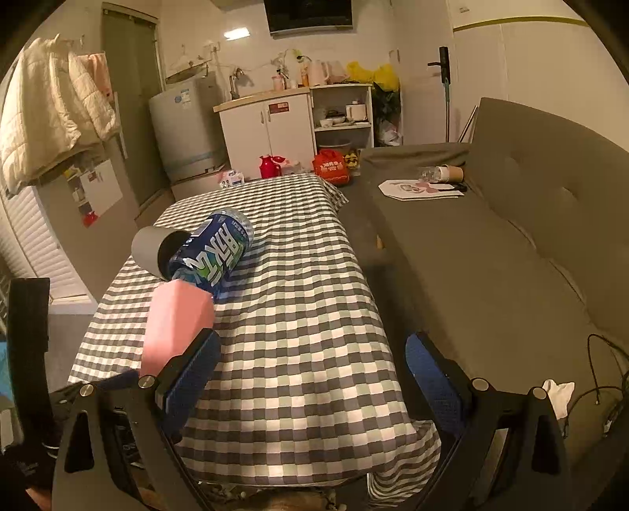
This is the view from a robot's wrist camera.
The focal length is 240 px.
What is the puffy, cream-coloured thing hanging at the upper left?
A quilted jacket
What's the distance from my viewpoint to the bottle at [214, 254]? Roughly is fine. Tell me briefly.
24 cm from the camera.
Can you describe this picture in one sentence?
A gripper reaches over a table with a black-and-white checked cloth, where a pink block, a dark grey cup and a bottle with a blue label sit, with a long sofa on the right and white cabinets at the back.
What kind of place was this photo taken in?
A lived-in room indoors
